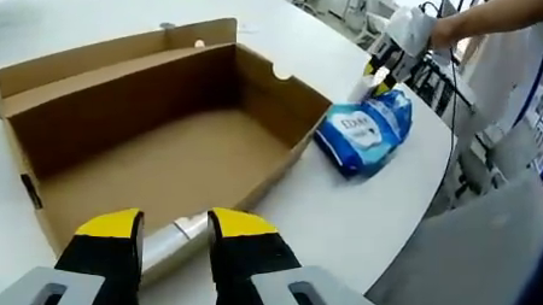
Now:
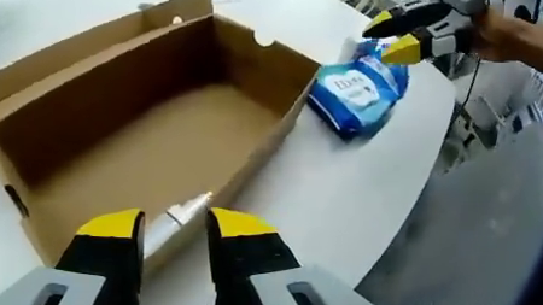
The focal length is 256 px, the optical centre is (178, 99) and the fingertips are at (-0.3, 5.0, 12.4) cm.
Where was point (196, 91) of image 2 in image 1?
[210, 113]
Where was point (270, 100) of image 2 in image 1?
[281, 131]
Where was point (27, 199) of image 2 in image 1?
[40, 191]
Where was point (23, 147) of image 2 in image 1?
[38, 140]
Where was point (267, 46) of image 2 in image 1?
[284, 79]
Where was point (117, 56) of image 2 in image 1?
[141, 69]
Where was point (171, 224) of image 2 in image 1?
[177, 235]
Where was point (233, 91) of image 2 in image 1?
[246, 118]
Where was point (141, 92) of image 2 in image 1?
[158, 107]
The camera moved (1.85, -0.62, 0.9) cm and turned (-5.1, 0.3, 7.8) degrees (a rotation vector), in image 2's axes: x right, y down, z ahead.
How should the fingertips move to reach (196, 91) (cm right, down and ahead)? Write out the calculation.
In image 1: (210, 113)
Lens distortion: small
Without the rotation = (210, 113) rotated by (5.1, -0.3, -7.8) degrees = (209, 86)
Parallax in x = 209 - 196 = 13 px
Pixels from centre = 209 - 178 = 31 px
Depth = (focal length * move right - pixels from centre * move ahead) / parallax = (256 * 1.85 - 31 * 0.9) / 13 = (473.6 - 27.9) / 13 = 445.7 / 13 = 34.3 cm
Right of the camera = (x - centre x) * depth / focal length = (196 - 178) * 34.3 / 256 = 2.4 cm
Down from the camera = (y - centre y) * depth / focal length = (91 - 99) * 34.3 / 256 = -1.1 cm
From the fingertips = (right, down, depth) - fingertips = (2.4, -1.1, 34.3) - (-0.3, 5.0, 12.4) = (2.7, -6.1, 21.9) cm
Between the fingers? no
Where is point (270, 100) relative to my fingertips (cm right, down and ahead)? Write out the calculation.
In image 1: (281, 131)
Lens distortion: too large to triangulate
Depth ≈ 31.1 cm
Right of the camera ≈ 11.8 cm
Down from the camera ≈ 0.2 cm
From the fingertips = (right, down, depth) - fingertips = (11.8, 0.2, 31.1) - (-0.3, 5.0, 12.4) = (12.1, -4.8, 18.7) cm
Between the fingers? no
